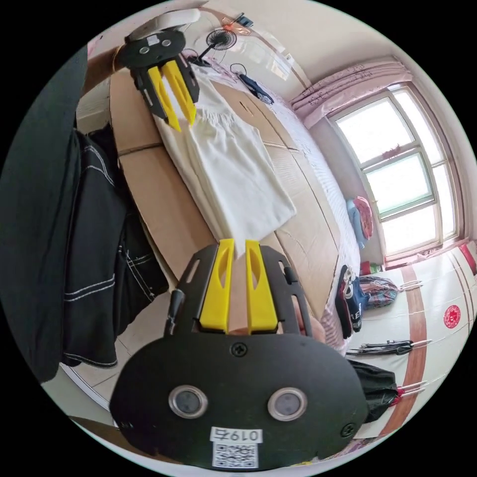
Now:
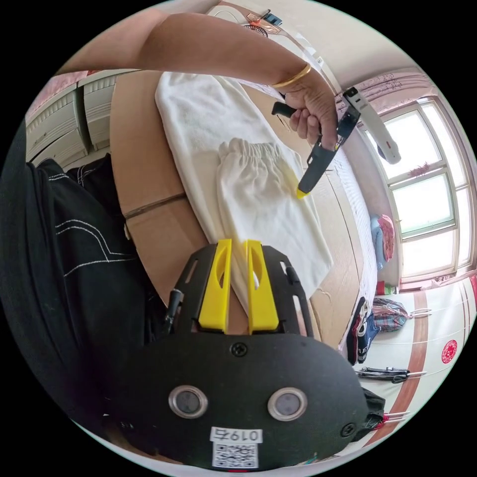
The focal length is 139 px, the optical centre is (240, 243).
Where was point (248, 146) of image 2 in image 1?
[207, 112]
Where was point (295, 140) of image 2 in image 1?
[257, 122]
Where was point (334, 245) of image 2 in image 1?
[300, 204]
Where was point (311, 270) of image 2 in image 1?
[273, 208]
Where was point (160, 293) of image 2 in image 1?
[136, 201]
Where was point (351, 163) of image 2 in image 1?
[322, 152]
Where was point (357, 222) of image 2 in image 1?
[329, 199]
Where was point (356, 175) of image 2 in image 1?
[328, 162]
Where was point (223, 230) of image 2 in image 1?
[188, 161]
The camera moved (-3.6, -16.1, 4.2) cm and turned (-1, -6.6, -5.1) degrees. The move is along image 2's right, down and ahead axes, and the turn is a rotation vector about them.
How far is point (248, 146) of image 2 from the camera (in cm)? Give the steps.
Same point in image 1: (207, 112)
Lens distortion: too large to triangulate
Depth ~ 21.1 cm
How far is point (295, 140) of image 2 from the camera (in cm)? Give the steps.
Same point in image 1: (257, 122)
Lens distortion: too large to triangulate
Depth ~ 47.6 cm
